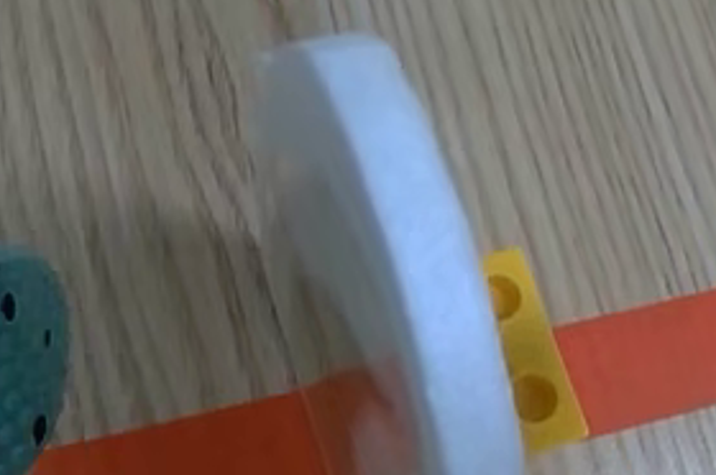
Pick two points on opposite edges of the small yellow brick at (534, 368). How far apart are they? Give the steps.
Actual size: about 3.1 cm
Edge pixels: (495, 251), (559, 442)
Apparent size = sqrt((559 - 495)^2 + (442 - 251)^2) = 201 px
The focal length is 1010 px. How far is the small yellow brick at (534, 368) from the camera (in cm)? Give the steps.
Distance from the camera = focal length * actual size / apparent size = 1010 * 3.1 / 201 = 15.6 cm
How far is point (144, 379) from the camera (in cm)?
16.5
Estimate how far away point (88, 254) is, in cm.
16.8
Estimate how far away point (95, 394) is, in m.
0.16
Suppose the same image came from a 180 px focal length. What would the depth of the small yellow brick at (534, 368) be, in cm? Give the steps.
Distance from the camera = focal length * actual size / apparent size = 180 * 3.1 / 201 = 2.8 cm
